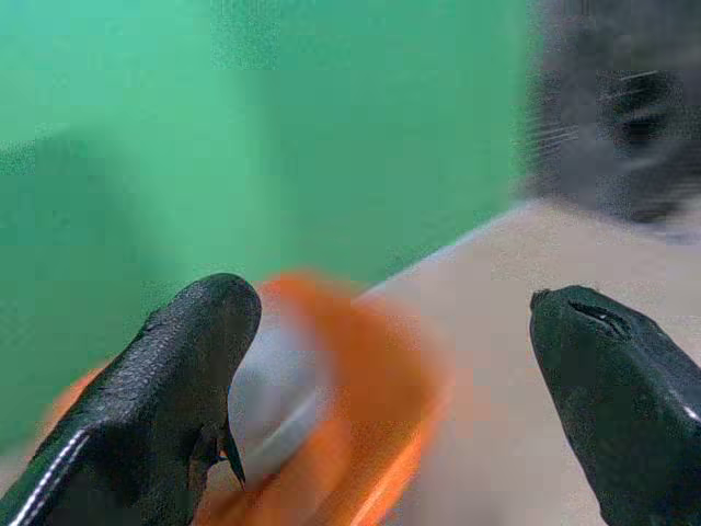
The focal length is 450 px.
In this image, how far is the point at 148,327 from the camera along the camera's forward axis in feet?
0.25

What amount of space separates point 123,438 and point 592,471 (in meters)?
0.08

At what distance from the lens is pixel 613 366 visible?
0.07 metres

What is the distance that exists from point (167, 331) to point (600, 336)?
71mm

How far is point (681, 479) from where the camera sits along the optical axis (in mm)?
60

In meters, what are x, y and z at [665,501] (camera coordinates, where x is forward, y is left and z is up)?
(0.062, -0.044, -0.034)

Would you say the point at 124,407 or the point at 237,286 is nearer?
the point at 124,407

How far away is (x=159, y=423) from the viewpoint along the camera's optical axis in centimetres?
6.1

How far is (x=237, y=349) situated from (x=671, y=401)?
72 millimetres

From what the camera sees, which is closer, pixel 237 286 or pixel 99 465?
pixel 99 465

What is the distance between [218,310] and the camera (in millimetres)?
81

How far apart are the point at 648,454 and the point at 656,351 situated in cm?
1.5

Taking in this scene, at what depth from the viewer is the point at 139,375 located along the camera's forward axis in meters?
0.06

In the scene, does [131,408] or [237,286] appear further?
[237,286]

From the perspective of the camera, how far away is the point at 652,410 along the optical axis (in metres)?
0.06

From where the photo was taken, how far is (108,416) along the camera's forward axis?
0.06 meters

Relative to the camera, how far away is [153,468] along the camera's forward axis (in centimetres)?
6.1

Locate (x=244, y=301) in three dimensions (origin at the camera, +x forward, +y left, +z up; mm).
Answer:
(93, 23, -8)

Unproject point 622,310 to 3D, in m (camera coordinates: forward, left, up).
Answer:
(0.079, -0.048, -0.009)

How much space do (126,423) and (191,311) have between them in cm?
2.3
